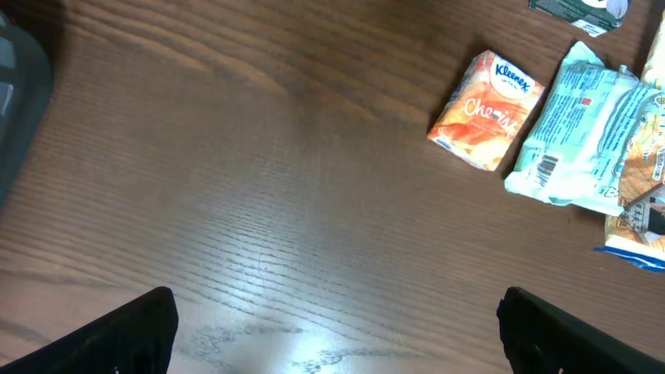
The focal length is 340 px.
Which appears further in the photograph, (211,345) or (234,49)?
(211,345)

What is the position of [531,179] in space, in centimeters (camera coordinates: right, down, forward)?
(14.9, -0.7, 25.5)

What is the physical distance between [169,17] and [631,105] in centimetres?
33.8

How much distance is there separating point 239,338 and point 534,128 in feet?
0.955

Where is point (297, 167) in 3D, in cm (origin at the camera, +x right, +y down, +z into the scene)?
(-3.0, -1.6, 26.8)

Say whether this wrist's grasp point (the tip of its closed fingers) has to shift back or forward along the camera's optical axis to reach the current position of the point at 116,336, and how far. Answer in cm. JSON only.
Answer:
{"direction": "back", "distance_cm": 2.1}

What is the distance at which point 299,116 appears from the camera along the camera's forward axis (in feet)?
0.868

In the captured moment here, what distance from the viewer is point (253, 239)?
27.2 cm

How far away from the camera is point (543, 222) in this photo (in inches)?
11.17

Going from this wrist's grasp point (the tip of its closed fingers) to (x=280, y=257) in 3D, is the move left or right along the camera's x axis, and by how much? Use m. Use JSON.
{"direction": "left", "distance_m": 0.044}

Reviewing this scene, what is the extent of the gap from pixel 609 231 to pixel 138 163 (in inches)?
14.16

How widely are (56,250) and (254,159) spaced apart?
17.2 centimetres

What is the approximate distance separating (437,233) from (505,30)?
171 mm

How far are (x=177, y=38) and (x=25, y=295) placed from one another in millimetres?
236

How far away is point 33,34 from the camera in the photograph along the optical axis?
24.8cm

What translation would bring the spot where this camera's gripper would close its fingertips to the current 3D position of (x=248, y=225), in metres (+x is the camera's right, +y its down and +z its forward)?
(-0.068, -0.003, 0.175)

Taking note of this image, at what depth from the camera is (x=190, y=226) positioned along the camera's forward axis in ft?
0.879

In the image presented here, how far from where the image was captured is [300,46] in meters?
0.259

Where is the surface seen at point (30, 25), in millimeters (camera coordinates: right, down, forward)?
(-225, -120, 247)

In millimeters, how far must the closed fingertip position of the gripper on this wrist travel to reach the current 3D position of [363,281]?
192

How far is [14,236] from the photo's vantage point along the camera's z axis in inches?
10.27

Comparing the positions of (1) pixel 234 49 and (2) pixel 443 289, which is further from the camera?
(2) pixel 443 289

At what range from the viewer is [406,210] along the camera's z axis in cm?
27.6

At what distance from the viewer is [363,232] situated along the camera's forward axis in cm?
27.6
